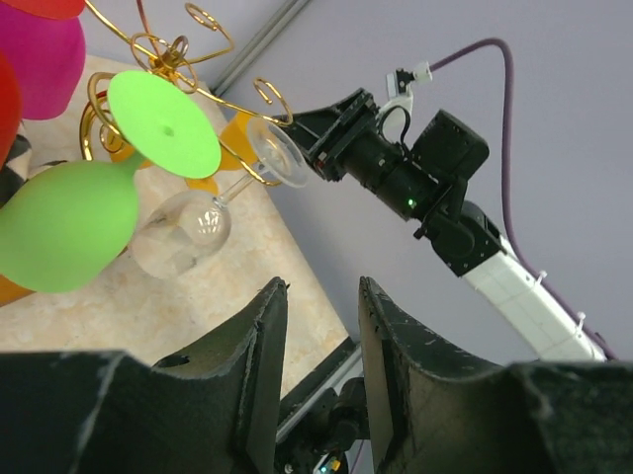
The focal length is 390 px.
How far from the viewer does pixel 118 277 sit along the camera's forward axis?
1.725 ft

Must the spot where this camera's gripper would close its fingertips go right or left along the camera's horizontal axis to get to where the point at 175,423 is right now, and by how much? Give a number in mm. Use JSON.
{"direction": "left", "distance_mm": 19}

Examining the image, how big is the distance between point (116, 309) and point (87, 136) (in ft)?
0.80

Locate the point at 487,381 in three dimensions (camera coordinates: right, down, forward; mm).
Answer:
(17, 15, 40)

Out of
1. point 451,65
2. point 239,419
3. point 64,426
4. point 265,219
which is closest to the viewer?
point 64,426

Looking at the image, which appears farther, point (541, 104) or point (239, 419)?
point (541, 104)

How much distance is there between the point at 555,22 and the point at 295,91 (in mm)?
519

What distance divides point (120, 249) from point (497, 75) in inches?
26.85

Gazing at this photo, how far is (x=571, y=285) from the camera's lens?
692mm

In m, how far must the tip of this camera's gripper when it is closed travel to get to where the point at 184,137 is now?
0.15

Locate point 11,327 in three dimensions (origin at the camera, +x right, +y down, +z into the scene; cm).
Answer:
(-33.2, 9.6, 40.8)

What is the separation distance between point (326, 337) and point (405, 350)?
0.75 meters

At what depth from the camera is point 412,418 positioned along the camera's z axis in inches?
2.31

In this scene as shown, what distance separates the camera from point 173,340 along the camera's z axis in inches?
21.37

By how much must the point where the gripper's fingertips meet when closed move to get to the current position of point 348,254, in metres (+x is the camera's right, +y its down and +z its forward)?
(0.062, 0.020, 0.748)

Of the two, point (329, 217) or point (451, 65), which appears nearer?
point (451, 65)

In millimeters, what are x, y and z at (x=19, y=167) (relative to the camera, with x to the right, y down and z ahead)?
(-329, -76, 415)

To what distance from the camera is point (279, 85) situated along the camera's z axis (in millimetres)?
910

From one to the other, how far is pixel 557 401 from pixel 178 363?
62mm

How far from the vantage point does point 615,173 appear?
0.63 meters

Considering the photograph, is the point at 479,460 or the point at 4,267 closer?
the point at 479,460

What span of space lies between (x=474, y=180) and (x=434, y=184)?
1.189 feet

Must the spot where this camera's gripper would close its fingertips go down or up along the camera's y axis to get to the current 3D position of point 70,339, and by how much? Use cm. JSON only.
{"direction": "down", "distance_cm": 10.0}

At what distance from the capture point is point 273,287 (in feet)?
0.43

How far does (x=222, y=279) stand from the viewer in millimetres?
668

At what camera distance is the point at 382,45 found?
0.78m

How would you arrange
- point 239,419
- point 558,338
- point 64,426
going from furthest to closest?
point 558,338
point 239,419
point 64,426
